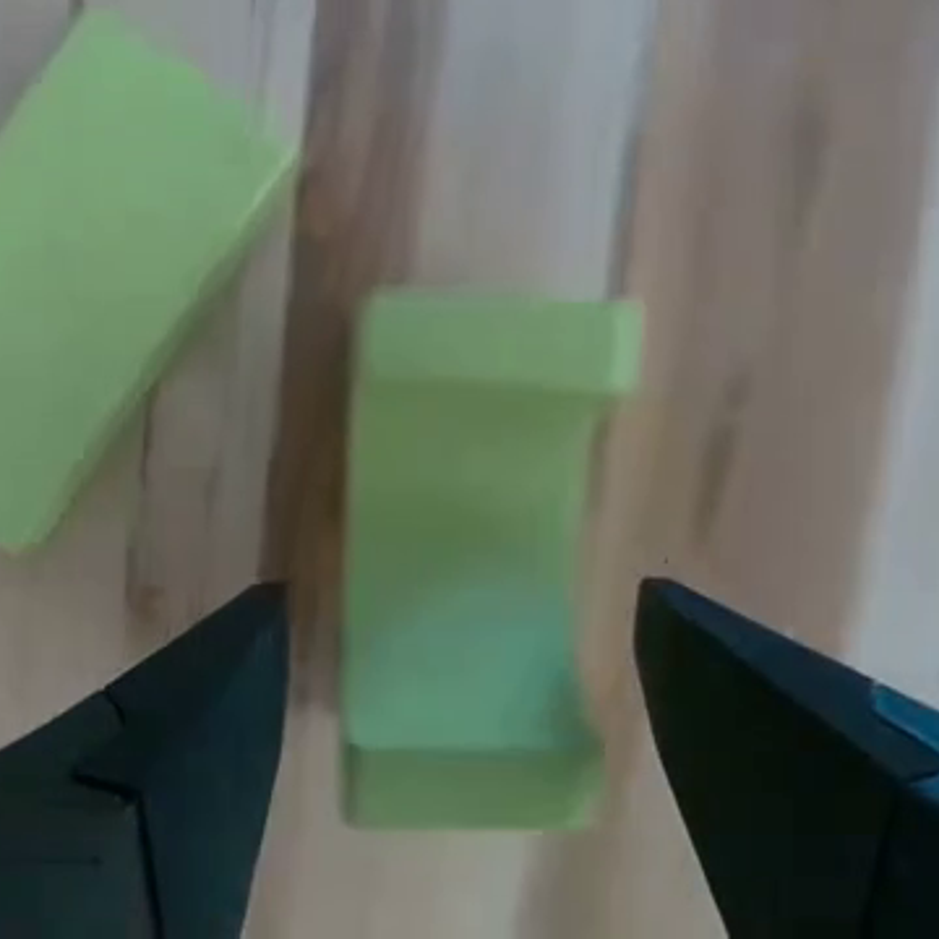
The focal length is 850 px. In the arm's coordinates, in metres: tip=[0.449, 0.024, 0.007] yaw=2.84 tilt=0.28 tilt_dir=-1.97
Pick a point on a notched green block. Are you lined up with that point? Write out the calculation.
Notched green block: at (473, 546)
Where the gripper would land: (476, 616)
Error right in the image ≈ -0.001 m
Error up in the image ≈ 0.009 m
Image right, in the arm's axes = (cos(yaw), sin(yaw)) = (cos(2.84), sin(2.84)) = (-0.955, 0.297)
Image up, in the arm's axes = (-sin(yaw), cos(yaw)) = (-0.297, -0.955)
Move = error right · image right + error up · image up = -0.001 · (-0.955, 0.297) + 0.009 · (-0.297, -0.955) = (-0.002, -0.009) m
New position = tip + move = (0.449, 0.024) + (-0.002, -0.009) = (0.447, 0.015) m
Distance to move = √((-0.002)² + (-0.009)²) = 0.009 m
Lined up (within 0.02 m)? 0.009 < 0.02, so yes
